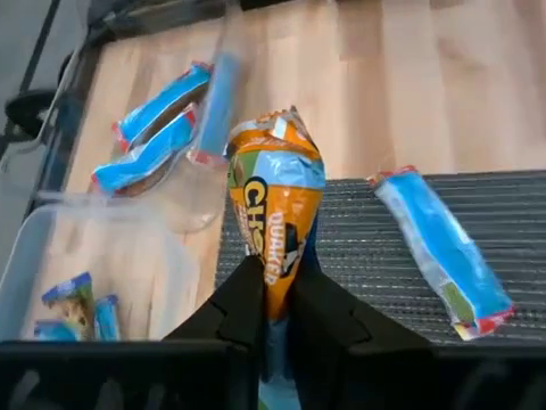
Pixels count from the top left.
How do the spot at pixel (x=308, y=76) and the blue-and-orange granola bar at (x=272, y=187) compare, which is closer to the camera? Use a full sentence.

Weighing the spot at pixel (x=308, y=76) against the blue-and-orange granola bar at (x=272, y=187) for camera distance, the nearer is the blue-and-orange granola bar at (x=272, y=187).

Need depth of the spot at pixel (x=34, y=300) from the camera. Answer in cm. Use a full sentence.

The distance between the lens and the spot at pixel (x=34, y=300) is 35.1 cm.

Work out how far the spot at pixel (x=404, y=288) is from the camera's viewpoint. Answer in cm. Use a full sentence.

The camera sees the spot at pixel (x=404, y=288) at a depth of 27.2 cm.

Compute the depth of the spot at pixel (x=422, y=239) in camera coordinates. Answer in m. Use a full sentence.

The estimated depth of the spot at pixel (x=422, y=239) from the camera is 0.263 m.

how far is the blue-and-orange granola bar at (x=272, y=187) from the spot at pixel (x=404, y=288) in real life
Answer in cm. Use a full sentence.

Taking depth into account, the spot at pixel (x=404, y=288) and the blue-and-orange granola bar at (x=272, y=187) are 21.5 cm apart.

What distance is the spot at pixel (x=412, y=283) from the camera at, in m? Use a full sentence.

The distance between the lens and the spot at pixel (x=412, y=283) is 0.272 m.

